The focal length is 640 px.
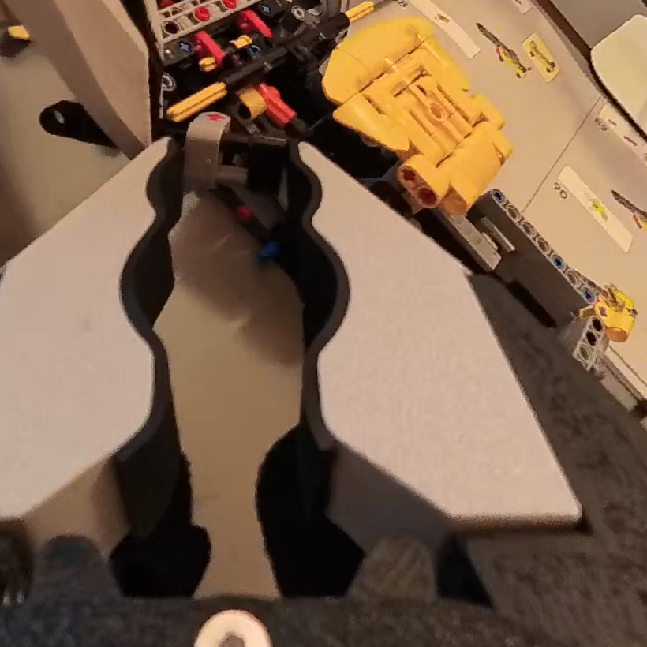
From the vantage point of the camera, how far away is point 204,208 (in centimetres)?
21.5

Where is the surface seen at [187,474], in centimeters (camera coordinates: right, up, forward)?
(-3.9, -4.0, 18.2)

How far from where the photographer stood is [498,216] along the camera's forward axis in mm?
243

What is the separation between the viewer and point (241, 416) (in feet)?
0.65

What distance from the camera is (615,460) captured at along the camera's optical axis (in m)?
0.08

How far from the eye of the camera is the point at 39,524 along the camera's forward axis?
64mm

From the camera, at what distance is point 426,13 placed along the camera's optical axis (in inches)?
13.02

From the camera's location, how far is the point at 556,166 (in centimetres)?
35.4

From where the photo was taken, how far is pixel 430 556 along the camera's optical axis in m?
0.07

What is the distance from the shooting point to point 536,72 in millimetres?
375
